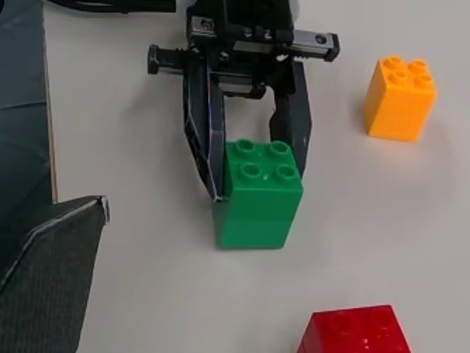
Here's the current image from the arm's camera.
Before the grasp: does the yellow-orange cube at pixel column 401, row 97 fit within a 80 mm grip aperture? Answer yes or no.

Yes

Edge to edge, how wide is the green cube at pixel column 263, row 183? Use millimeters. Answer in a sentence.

The estimated width of the green cube at pixel column 263, row 183 is 32 mm.

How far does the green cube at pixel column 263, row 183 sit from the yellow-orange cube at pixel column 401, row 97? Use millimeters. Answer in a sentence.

Measured in 3D, the distance from the yellow-orange cube at pixel column 401, row 97 to the green cube at pixel column 263, row 183 is 120 mm.

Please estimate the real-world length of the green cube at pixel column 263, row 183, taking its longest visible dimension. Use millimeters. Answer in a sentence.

At full length, the green cube at pixel column 263, row 183 measures close to 48 mm.

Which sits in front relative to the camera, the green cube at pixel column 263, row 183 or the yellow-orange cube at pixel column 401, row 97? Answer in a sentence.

Of the green cube at pixel column 263, row 183 and the yellow-orange cube at pixel column 401, row 97, the one in front from the camera's view is the green cube.

